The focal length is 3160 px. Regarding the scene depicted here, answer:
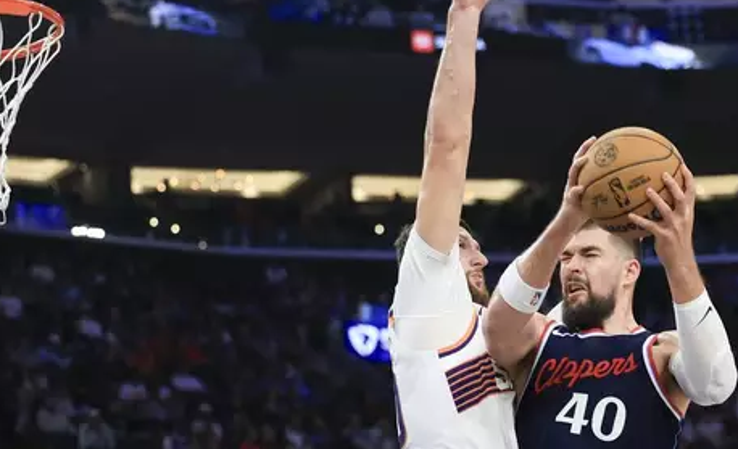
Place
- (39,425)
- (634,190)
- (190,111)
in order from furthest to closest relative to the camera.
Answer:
1. (190,111)
2. (39,425)
3. (634,190)

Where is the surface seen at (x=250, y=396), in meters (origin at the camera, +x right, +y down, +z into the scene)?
(-1.33, 1.94, 35.53)

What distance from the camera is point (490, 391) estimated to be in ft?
28.0

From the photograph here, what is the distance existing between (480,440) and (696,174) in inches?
1373

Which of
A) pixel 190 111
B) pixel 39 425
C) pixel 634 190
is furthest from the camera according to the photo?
pixel 190 111

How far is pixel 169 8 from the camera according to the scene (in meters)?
32.7

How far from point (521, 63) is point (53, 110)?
542 centimetres

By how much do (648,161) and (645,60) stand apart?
29400mm

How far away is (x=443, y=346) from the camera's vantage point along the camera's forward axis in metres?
8.48

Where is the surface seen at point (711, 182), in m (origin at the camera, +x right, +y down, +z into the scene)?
(4.71, -0.58, 43.45)

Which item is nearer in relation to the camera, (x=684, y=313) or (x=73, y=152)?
(x=684, y=313)

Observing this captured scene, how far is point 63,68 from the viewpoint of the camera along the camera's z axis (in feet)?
109

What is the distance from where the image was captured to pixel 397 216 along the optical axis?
41.1 m

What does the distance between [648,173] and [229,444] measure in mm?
25879

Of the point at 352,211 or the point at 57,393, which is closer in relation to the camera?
the point at 57,393

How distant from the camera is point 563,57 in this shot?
36.5 metres

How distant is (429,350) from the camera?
27.8 feet

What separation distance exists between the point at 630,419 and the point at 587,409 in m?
0.13

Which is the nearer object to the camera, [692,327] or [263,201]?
[692,327]

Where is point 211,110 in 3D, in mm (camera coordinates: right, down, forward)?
(-1830, -1333, 36861)

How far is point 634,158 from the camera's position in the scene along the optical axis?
7860mm

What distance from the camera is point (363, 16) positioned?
35.1m

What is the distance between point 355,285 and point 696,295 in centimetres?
3262
